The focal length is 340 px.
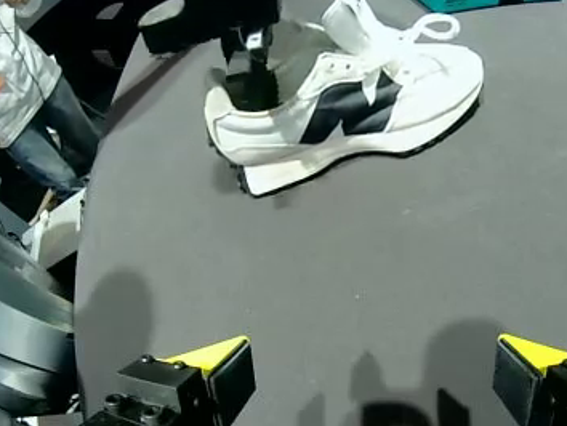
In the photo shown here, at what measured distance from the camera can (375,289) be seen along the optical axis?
10.34 inches

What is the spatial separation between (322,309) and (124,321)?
8.92 inches

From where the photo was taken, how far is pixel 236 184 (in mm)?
374

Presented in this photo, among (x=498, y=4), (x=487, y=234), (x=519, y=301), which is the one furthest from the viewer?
(x=498, y=4)

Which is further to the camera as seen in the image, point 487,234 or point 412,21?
point 412,21

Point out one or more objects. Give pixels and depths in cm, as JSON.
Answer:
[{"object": "shoe", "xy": [351, 108], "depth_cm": 28.3}]

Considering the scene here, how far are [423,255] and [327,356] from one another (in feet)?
0.376

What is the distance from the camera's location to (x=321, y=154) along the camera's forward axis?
1.053ft

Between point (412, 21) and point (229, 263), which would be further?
point (412, 21)

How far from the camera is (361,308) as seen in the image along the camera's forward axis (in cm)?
25.9

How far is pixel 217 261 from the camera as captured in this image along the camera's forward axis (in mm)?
331

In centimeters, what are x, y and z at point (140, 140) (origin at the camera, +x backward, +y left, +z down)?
(-49.9, 23.2, -11.2)

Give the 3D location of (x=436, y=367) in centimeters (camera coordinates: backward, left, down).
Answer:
(-21.4, -10.7, 11.6)

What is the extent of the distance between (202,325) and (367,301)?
0.154m

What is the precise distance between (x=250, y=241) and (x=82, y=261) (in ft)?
0.881

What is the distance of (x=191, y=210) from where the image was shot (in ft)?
1.242

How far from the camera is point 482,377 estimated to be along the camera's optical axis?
0.196 metres

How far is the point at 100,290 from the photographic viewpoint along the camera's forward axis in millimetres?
372
